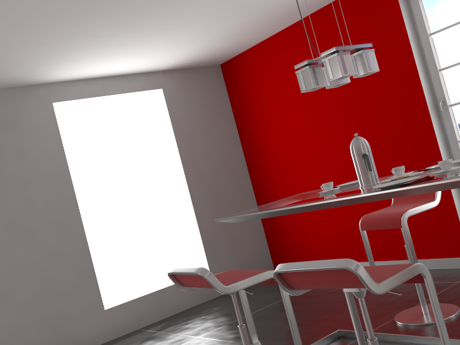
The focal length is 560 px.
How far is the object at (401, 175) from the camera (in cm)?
300.6
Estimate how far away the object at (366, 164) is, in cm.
297.2
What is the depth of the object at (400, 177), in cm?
279.6
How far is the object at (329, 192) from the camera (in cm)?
329.3
